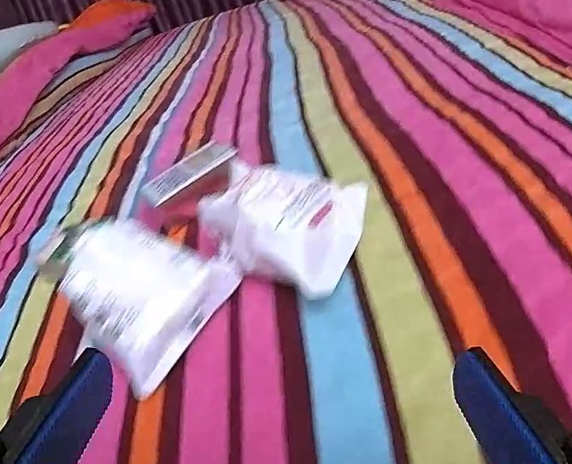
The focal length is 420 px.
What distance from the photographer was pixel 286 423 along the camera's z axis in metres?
0.18

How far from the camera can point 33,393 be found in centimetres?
22.9

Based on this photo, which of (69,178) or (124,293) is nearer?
(124,293)

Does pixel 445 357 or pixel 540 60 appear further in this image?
pixel 540 60

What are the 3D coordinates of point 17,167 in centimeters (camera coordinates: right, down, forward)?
(-45.9, -11.1, 61.4)

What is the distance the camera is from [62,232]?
1.082 ft

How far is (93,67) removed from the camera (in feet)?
3.24

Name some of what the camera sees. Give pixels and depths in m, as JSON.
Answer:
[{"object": "large packet", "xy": [144, 303], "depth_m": 0.222}, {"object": "smaller bag", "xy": [292, 224], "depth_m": 0.237}, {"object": "box", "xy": [193, 176], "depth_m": 0.327}]

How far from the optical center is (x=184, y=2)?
7.733 ft

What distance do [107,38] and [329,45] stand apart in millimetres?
766

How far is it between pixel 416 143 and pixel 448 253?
13.2cm

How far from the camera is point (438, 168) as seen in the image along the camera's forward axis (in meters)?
0.30

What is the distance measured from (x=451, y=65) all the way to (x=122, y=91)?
2.032ft

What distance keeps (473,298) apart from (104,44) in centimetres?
116.8

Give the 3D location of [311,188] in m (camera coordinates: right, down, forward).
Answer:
(0.015, -0.026, 0.256)

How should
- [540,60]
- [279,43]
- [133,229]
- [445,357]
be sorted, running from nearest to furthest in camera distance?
[445,357] < [133,229] < [540,60] < [279,43]

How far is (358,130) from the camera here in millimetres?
372

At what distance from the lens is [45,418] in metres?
0.07
